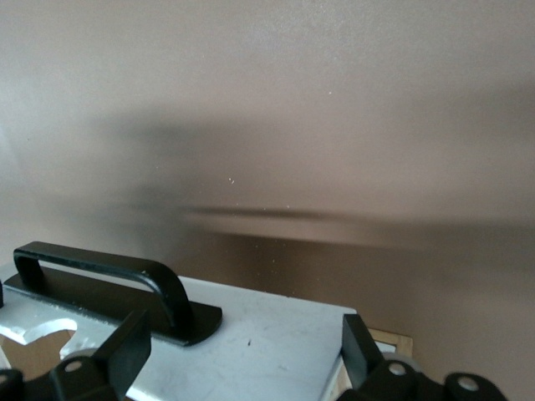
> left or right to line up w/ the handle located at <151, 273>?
Left
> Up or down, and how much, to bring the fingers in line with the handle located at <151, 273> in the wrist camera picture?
25 millimeters up
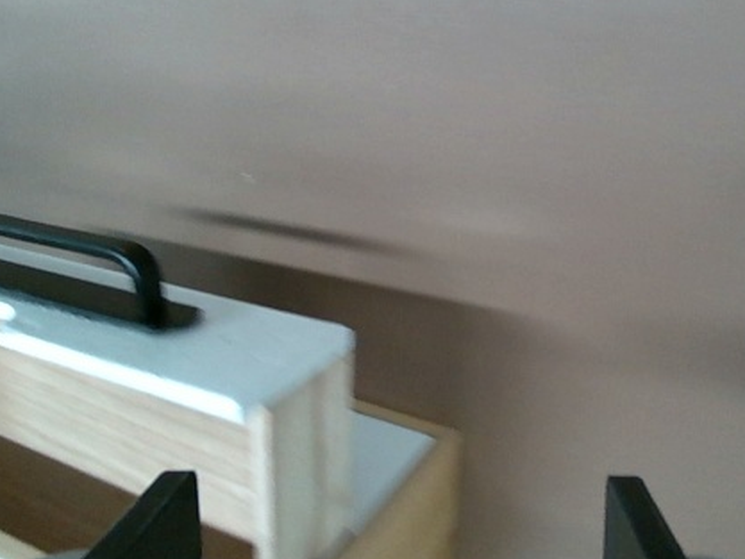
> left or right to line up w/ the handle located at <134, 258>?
Left
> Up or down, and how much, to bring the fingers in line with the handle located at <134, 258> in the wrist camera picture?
36 millimeters up
